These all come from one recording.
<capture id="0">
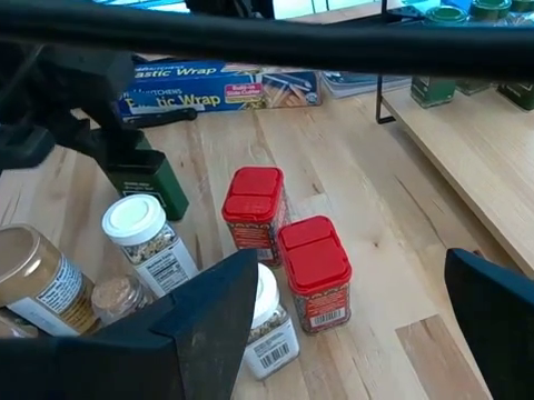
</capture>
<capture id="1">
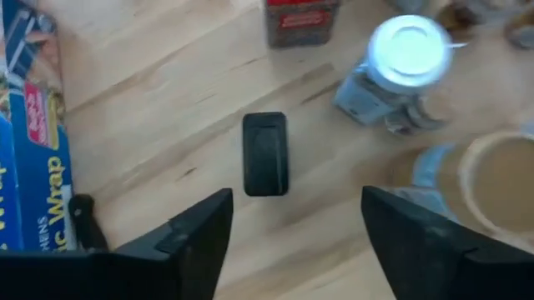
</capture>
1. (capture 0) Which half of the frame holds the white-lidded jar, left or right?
left
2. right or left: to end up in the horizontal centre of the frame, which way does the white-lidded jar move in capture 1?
left
